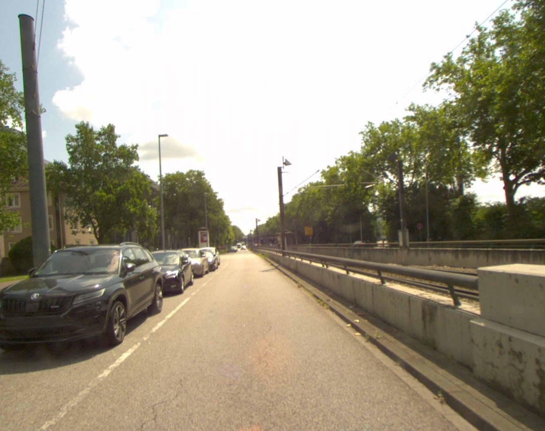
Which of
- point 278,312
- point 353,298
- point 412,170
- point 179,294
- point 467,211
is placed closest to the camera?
point 353,298

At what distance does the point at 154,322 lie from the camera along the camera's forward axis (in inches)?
317

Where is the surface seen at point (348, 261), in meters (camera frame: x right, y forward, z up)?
(7.67, 38.66, -4.83)

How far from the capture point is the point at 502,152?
29.1 m

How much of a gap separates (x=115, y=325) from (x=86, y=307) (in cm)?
65

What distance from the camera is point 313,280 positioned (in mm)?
12718

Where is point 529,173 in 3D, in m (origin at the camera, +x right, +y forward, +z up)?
(19.67, 30.10, 3.13)

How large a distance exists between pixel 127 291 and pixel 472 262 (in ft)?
56.9

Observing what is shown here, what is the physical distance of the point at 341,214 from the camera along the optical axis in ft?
233

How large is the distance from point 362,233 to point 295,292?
57.0 m

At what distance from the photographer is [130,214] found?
39.2 m

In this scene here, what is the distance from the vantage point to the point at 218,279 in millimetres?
17860

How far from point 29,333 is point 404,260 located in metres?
24.6

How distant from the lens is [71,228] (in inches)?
1749

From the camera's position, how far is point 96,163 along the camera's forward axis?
4069 centimetres

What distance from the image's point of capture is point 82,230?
4760 cm

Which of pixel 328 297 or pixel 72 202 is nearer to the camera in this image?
pixel 328 297

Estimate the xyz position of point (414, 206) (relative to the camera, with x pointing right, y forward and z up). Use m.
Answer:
(17.27, 46.91, 0.90)

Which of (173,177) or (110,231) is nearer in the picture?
(110,231)

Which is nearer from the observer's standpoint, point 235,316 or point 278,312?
point 235,316

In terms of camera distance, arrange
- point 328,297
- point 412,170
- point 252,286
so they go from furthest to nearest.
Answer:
1. point 412,170
2. point 252,286
3. point 328,297

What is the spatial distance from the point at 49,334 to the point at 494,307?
5.15 metres

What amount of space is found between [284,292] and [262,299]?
5.82 ft
